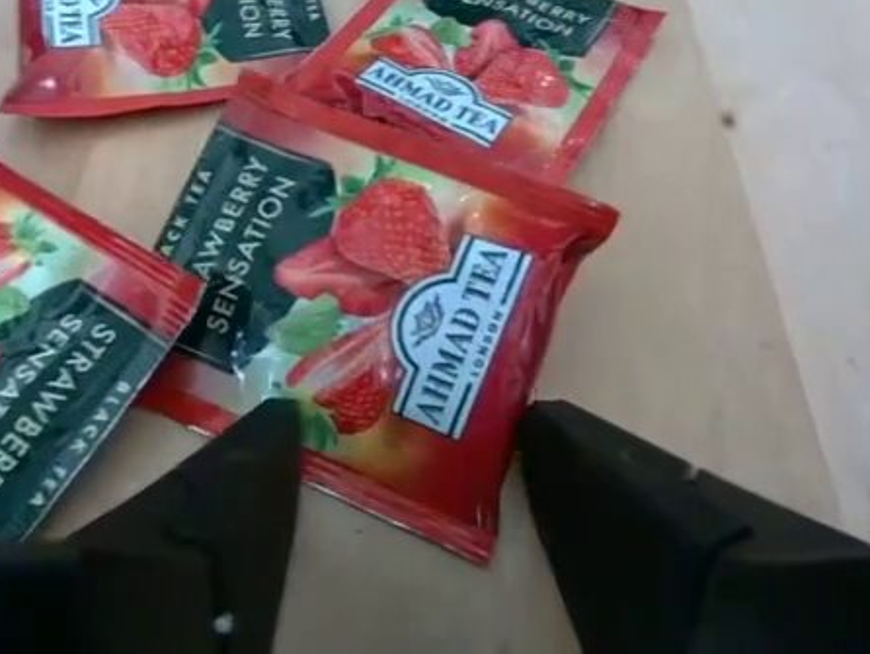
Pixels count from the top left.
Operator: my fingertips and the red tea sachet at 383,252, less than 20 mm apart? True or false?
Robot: false
